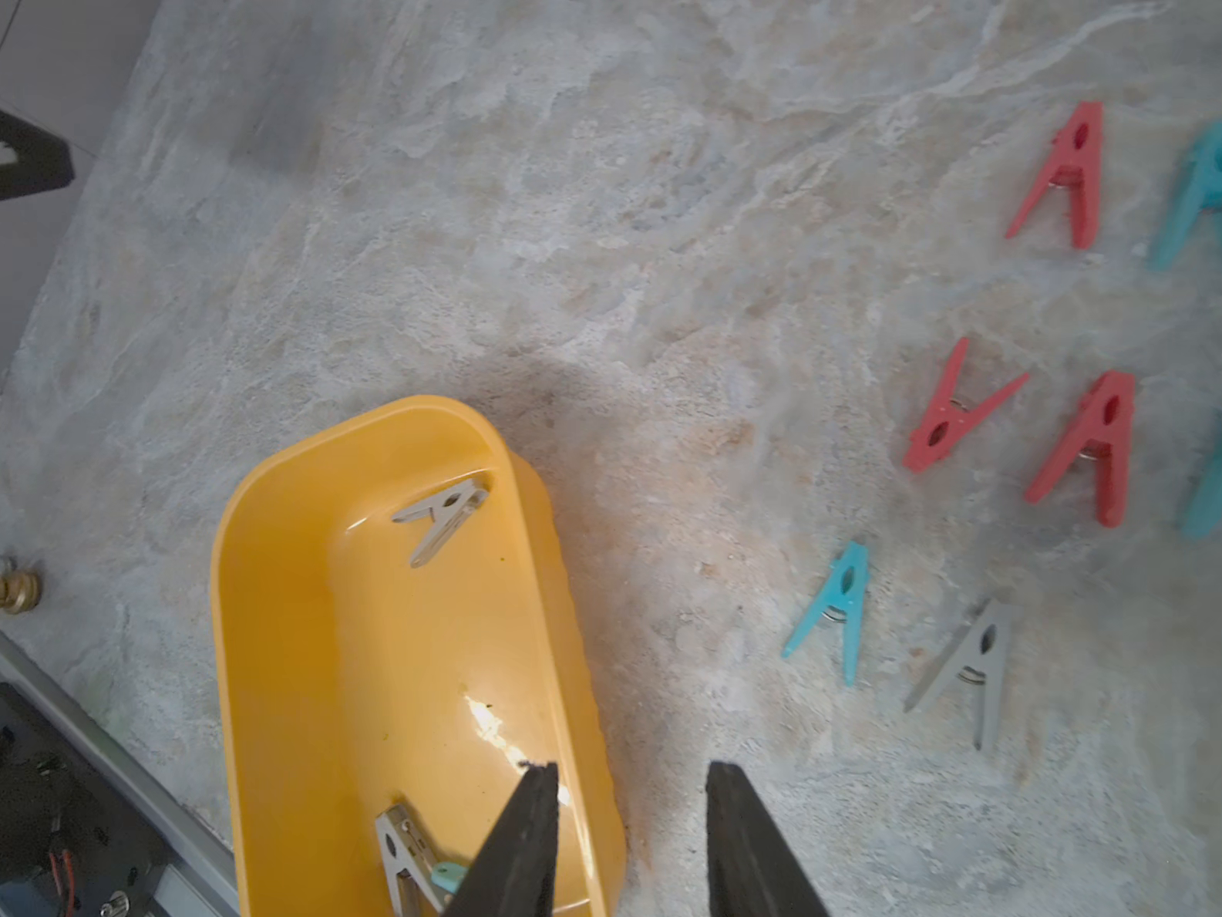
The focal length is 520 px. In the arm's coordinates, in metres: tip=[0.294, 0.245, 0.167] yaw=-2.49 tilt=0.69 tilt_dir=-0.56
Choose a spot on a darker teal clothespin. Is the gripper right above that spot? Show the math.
Darker teal clothespin: at (841, 599)
Where the gripper would land: (729, 667)
Offset right in the picture ≈ 0.050 m
Offset up in the picture ≈ 0.029 m
Picture right, in the arm's axes = (cos(yaw), sin(yaw)) = (cos(-2.49), sin(-2.49)) = (-0.795, -0.606)
Picture up, in the arm's axes = (-sin(yaw), cos(yaw)) = (0.606, -0.795)
Move = offset right · picture right + offset up · picture up = 0.050 · (-0.795, -0.606) + 0.029 · (0.606, -0.795) = (-0.022, -0.053) m
Goal = tip + move = (0.294, 0.245) + (-0.022, -0.053) = (0.272, 0.192) m
Distance to move = √((-0.022)² + (-0.053)²) = 0.057 m
Lined up (within 0.02 m)? 0.057 ≥ 0.02, so no
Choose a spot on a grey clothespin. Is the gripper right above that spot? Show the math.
Grey clothespin: at (974, 653)
Where the gripper would land: (729, 667)
Offset right in the picture ≈ 0.098 m
Offset up in the picture ≈ 0.010 m
Picture right, in the arm's axes = (cos(yaw), sin(yaw)) = (cos(-2.49), sin(-2.49)) = (-0.795, -0.606)
Picture up, in the arm's axes = (-sin(yaw), cos(yaw)) = (0.606, -0.795)
Move = offset right · picture right + offset up · picture up = 0.098 · (-0.795, -0.606) + 0.010 · (0.606, -0.795) = (-0.072, -0.067) m
Goal = tip + move = (0.294, 0.245) + (-0.072, -0.067) = (0.222, 0.178) m
Distance to move = √((-0.072)² + (-0.067)²) = 0.098 m
Lined up (within 0.02 m)? 0.098 ≥ 0.02, so no
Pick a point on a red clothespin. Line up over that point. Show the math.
Red clothespin: at (1098, 435)
Where the gripper would land: (729, 667)
Offset right in the picture ≈ 0.146 m
Offset up in the picture ≈ 0.089 m
Picture right, in the arm's axes = (cos(yaw), sin(yaw)) = (cos(-2.49), sin(-2.49)) = (-0.795, -0.606)
Picture up, in the arm's axes = (-sin(yaw), cos(yaw)) = (0.606, -0.795)
Move = offset right · picture right + offset up · picture up = 0.146 · (-0.795, -0.606) + 0.089 · (0.606, -0.795) = (-0.062, -0.159) m
Goal = tip + move = (0.294, 0.245) + (-0.062, -0.159) = (0.232, 0.086) m
Distance to move = √((-0.062)² + (-0.159)²) = 0.171 m
Already lined up (within 0.02 m)? 0.171 ≥ 0.02, so no
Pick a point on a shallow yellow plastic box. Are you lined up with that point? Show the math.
Shallow yellow plastic box: at (399, 679)
Where the gripper would land: (729, 667)
Offset right in the picture ≈ -0.175 m
Offset up in the picture ≈ -0.014 m
Picture right, in the arm's axes = (cos(yaw), sin(yaw)) = (cos(-2.49), sin(-2.49)) = (-0.795, -0.606)
Picture up, in the arm's axes = (-sin(yaw), cos(yaw)) = (0.606, -0.795)
Move = offset right · picture right + offset up · picture up = -0.175 · (-0.795, -0.606) + (-0.014) · (0.606, -0.795) = (0.131, 0.117) m
Goal = tip + move = (0.294, 0.245) + (0.131, 0.117) = (0.425, 0.362) m
Distance to move = √(0.131² + 0.117²) = 0.176 m
Lined up (within 0.02 m)? 0.176 ≥ 0.02, so no
